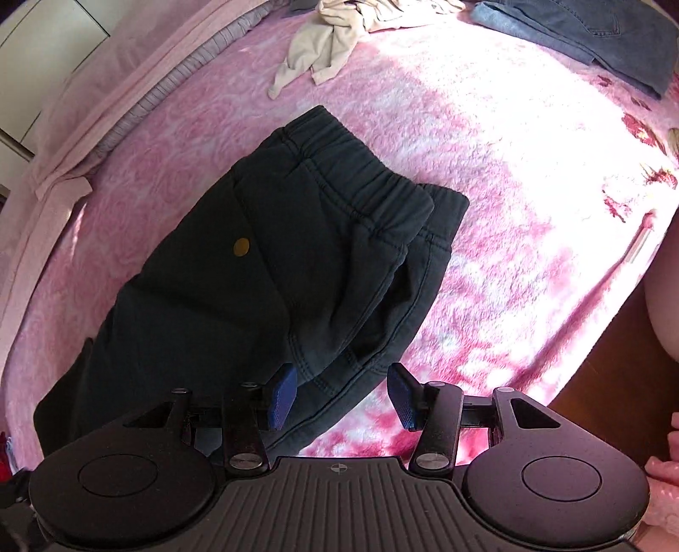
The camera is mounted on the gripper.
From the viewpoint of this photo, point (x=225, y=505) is 43 mm away.
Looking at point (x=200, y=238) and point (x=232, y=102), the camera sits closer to point (x=200, y=238).
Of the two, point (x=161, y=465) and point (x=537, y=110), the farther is point (x=537, y=110).
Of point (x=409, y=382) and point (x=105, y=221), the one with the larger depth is point (x=105, y=221).
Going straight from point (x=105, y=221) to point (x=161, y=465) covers 619 mm.
